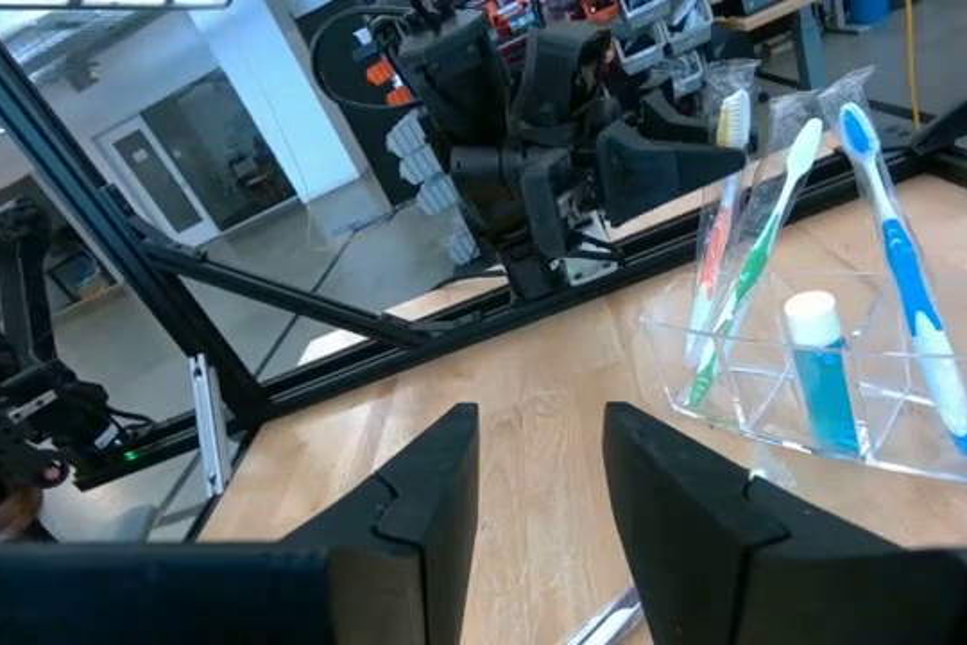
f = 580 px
Operator: If the gripper were to line up with the toothbrush seen at 862,142, would it shift left or right?
Robot: right
Operator: How deep is the toothbrush seen at 862,142 relative to the fingertips, in the gripper's pointing direction, in inches?
Robot: around 7.6 inches
Operator: Where does the toothbrush seen at 862,142 lie vertically with respect to the gripper's line of approach, according to the wrist camera, in inches?
Robot: up: 1.6 inches
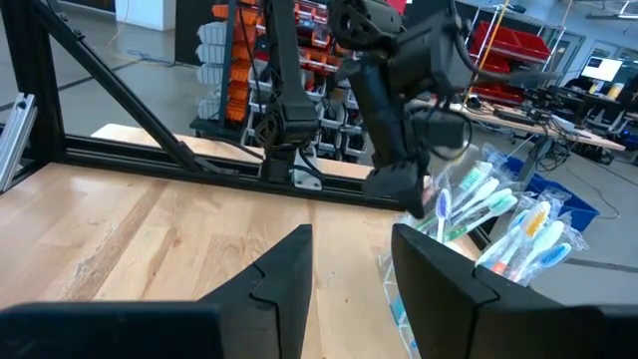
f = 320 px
Operator: If the gripper were to line up with the toothbrush seen at 485,189, would it shift left or right?
Robot: right
Operator: How deep is the toothbrush seen at 485,189 relative to the fingertips, in the gripper's pointing direction, in inches?
Robot: around 9.0 inches
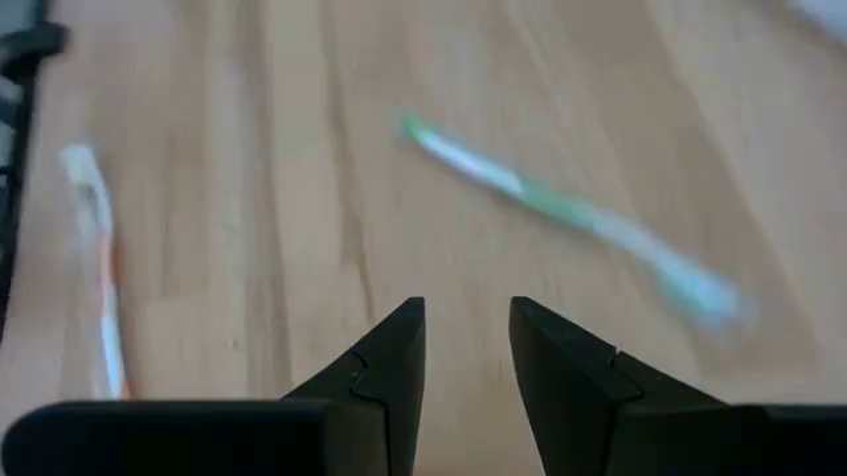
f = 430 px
Operator: If the gripper were to line up with the toothbrush seen at 702,292, would it shift left or right?
Robot: right
Operator: How deep is the toothbrush seen at 702,292 relative to the fingertips, in the gripper's pointing direction, in inches?
Robot: around 2.9 inches
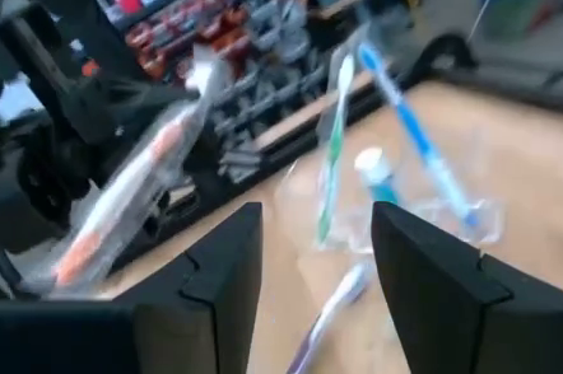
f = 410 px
Operator: If the gripper were to line up with the toothbrush seen at 330,172, would it shift left or right?
Robot: right
Operator: How deep is the toothbrush seen at 330,172 relative to the fingertips, in the gripper's pointing direction, in inches?
Robot: around 10.8 inches
